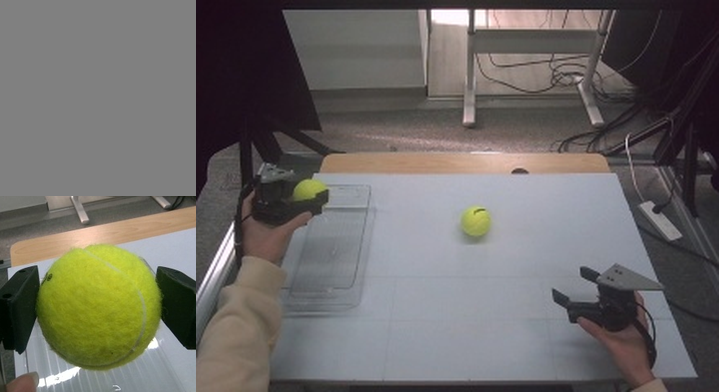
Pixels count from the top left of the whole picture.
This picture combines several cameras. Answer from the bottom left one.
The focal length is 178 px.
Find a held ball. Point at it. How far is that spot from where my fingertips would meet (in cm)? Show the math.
Where the fingertips would meet: at (93, 286), depth ≈ 10.8 cm
Held ball: at (98, 306), depth ≈ 8.1 cm
Forward = object depth - fingertip depth = 8.1 - 10.8 = -2.7 cm
Right of the fingertips ≈ 0.1 cm
Down from the fingertips ≈ 1.0 cm
Total distance = sqrt(forward^2 + right^2 + down^2) = sqrt((-2.7)^2 + 0.1^2 + 1.0^2) = 2.9 cm
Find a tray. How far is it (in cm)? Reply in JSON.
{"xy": [158, 376], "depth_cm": 20.8}
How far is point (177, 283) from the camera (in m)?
0.09
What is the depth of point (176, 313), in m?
0.09
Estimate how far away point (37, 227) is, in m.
1.54
